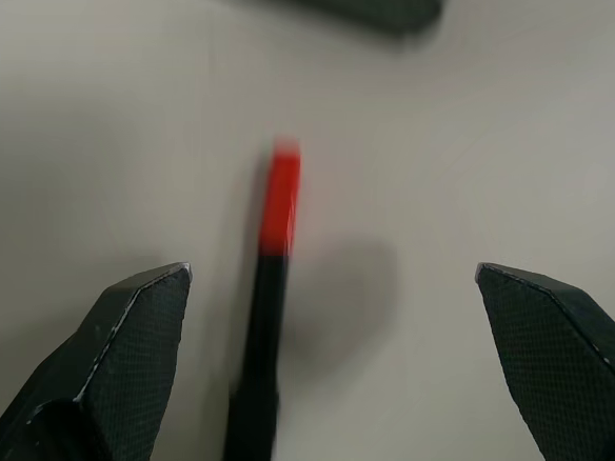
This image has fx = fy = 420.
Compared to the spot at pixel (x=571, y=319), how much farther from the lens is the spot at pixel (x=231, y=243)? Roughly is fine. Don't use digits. fifty-four millimetres
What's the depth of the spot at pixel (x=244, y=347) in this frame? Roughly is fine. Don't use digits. one hundred fifteen millimetres
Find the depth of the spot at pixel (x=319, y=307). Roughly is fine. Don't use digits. one hundred twenty-one millimetres
